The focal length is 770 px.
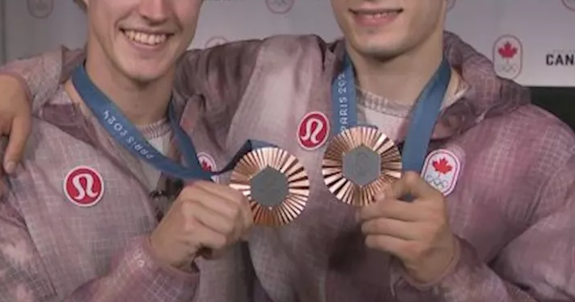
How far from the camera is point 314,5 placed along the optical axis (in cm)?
503

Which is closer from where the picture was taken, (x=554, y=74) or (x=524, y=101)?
(x=524, y=101)

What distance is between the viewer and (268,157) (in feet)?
3.60

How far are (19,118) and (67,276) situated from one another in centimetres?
27

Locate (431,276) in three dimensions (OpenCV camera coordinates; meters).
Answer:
(0.19, 0.17, 1.05)

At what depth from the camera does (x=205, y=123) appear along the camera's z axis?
1.42m

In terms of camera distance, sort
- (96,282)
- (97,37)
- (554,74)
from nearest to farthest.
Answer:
1. (96,282)
2. (97,37)
3. (554,74)

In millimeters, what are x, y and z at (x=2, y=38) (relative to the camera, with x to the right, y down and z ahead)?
(-2099, -825, 5522)

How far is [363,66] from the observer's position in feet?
4.45

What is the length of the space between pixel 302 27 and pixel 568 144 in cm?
392

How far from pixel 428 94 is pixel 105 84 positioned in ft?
1.82

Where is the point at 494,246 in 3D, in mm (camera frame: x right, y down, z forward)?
(334, 154, 1266)

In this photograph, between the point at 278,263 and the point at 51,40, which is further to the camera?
the point at 51,40

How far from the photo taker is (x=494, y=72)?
4.46ft

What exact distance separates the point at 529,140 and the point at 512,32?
3.87 meters

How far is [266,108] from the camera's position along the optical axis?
1421mm

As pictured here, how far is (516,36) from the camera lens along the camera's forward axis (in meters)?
4.92

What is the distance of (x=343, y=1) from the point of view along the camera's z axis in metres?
1.27

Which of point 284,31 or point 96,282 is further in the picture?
point 284,31

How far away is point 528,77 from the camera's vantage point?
16.4 ft

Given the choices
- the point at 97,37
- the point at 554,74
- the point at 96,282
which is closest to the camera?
the point at 96,282

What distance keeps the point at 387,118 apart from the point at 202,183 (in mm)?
445

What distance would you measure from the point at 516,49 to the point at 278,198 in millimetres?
4194
